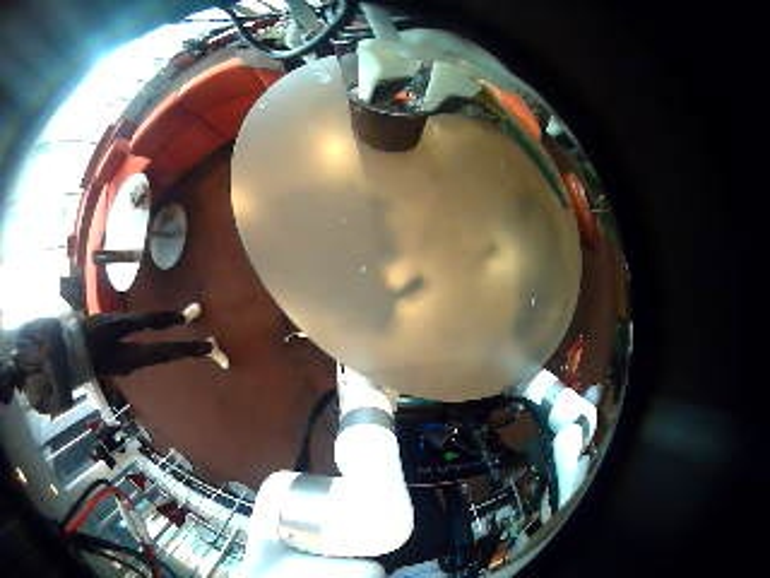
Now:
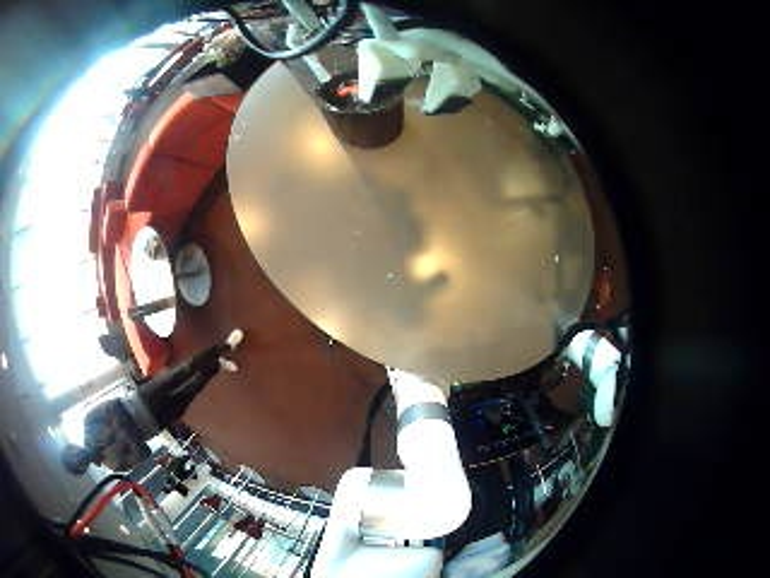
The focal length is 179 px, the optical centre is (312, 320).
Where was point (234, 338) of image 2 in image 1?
[191, 312]
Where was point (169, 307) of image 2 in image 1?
[134, 261]
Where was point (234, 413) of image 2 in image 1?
[174, 390]
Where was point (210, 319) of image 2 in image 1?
[172, 285]
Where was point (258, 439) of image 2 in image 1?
[193, 423]
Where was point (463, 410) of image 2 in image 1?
[406, 429]
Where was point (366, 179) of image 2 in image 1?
[368, 175]
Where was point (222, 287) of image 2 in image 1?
[193, 257]
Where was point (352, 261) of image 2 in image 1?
[331, 247]
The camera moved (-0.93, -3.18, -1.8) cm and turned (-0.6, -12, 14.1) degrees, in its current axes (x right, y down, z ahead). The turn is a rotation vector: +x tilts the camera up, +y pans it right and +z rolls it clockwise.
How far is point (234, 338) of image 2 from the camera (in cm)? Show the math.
Same point in image 1: (191, 312)
Lens distortion: too large to triangulate
Depth by eye ≈ 147.3 cm
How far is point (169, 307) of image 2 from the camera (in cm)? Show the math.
Same point in image 1: (134, 261)
Lens distortion: too large to triangulate
Depth by eye ≈ 104.1 cm
